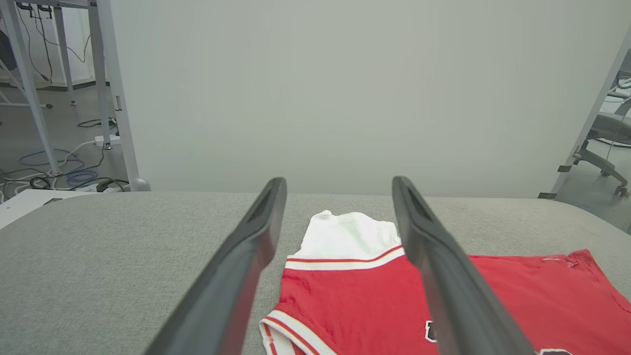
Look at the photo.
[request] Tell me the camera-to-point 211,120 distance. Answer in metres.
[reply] 0.648
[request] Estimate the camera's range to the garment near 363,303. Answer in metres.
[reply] 0.278
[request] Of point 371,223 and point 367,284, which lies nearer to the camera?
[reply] point 367,284
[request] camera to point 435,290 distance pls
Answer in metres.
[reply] 0.067
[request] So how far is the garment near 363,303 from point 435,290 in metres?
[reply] 0.235
